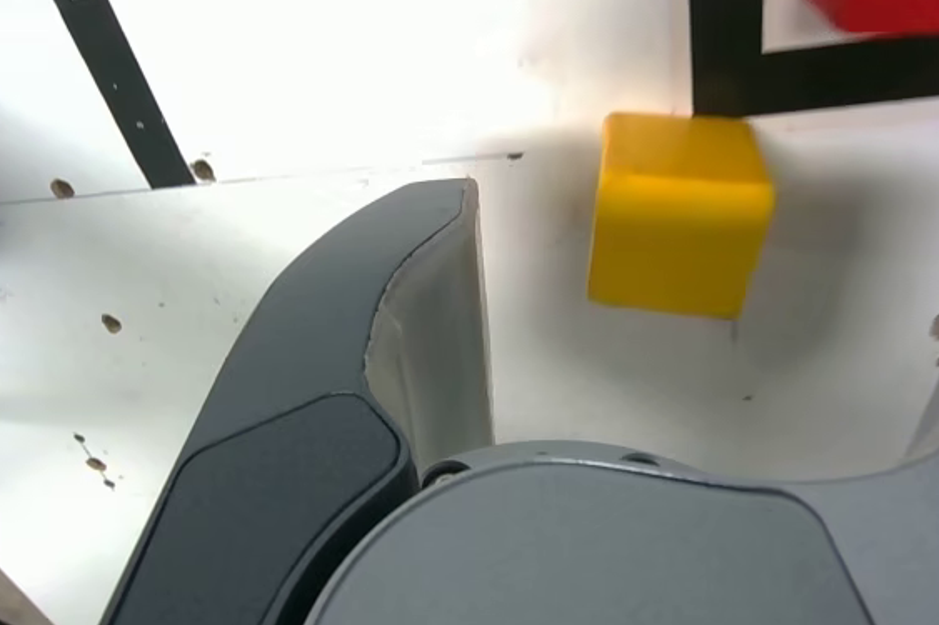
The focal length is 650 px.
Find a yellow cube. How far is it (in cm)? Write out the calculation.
Location: (679, 214)
Opposite edges: (596, 206), (768, 223)
Size in the image = sqrt((768 - 596)^2 + (223 - 206)^2) = 173 px
Physical size ≈ 3.8 cm
Depth = focal length * physical size / size in the image = 650 * 3.8 / 173 = 14.3 cm
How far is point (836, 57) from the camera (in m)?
0.168
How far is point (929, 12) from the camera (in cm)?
12.3
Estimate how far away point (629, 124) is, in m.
0.178
